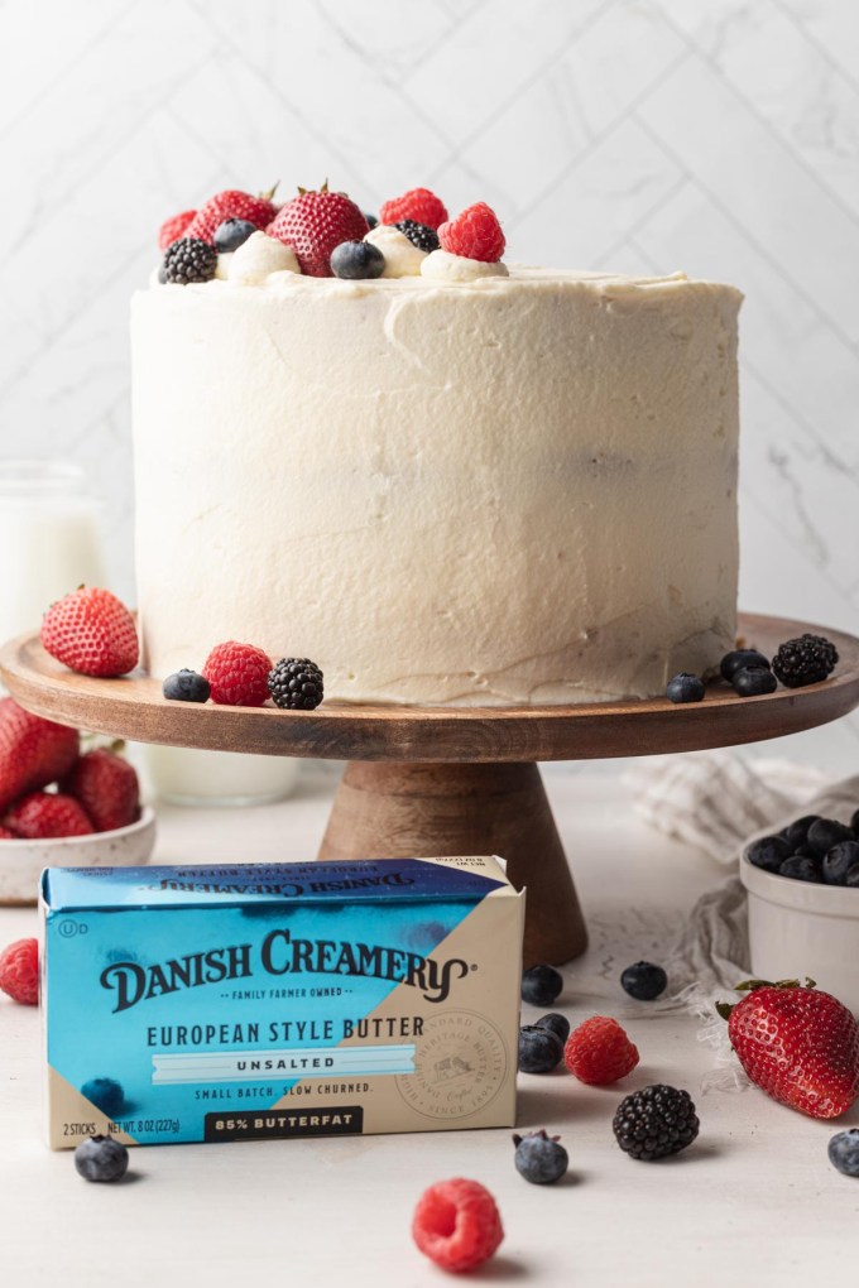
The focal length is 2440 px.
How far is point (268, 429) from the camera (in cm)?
72.3
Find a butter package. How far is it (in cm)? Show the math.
Location: (281, 1001)
Endpoints: (46, 1009), (517, 989)
Size in pixels = √((517 − 46)² + (1009 − 989)²) = 471 px
Actual size ≈ 12.3 cm
Distance from the camera = focal length × actual size / size in pixels = 2440 × 12.3 / 471 = 63.7 cm
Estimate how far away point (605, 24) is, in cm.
103.2
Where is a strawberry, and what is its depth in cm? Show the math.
Location: (318, 227)
Endpoints: (284, 244), (358, 208)
Size in pixels = √((358 − 284)² + (244 − 208)²) = 82 px
Actual size ≈ 2.4 cm
Distance from the camera = focal length × actual size / size in pixels = 2440 × 2.4 / 82 = 71.4 cm
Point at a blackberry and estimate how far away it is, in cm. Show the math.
Location: (654, 1121)
Endpoints: (614, 1135), (695, 1109)
Size in pixels = √((695 − 614)² + (1135 − 1109)²) = 85 px
Actual size ≈ 2.2 cm
Distance from the camera = focal length × actual size / size in pixels = 2440 × 2.2 / 85 = 63.2 cm
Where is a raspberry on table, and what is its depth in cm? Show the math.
Location: (457, 1224)
Endpoints: (440, 1181), (474, 1268)
Size in pixels = √((474 − 440)² + (1268 − 1181)²) = 93 px
Actual size ≈ 2.2 cm
Distance from the camera = focal length × actual size / size in pixels = 2440 × 2.2 / 93 = 57.7 cm
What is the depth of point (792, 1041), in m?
0.665
